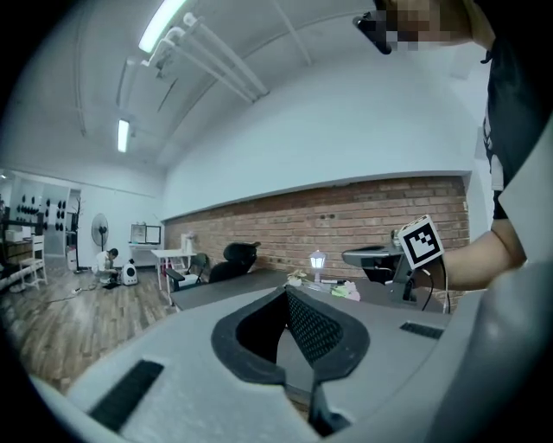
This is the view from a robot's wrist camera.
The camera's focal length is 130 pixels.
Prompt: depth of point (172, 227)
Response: 262.9 centimetres

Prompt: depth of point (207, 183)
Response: 159.4 centimetres

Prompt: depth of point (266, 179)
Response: 108.5 centimetres

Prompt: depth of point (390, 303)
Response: 41.7 centimetres

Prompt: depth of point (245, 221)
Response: 135.0 centimetres

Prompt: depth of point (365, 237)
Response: 79.6 centimetres

